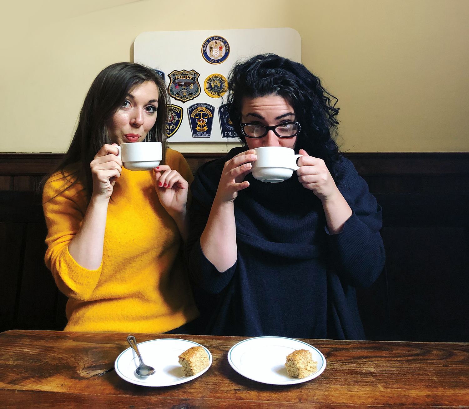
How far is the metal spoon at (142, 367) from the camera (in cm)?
68.1
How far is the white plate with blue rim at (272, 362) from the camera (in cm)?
71.8
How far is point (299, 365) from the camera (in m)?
0.652
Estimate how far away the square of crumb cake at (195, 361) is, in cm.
66.6
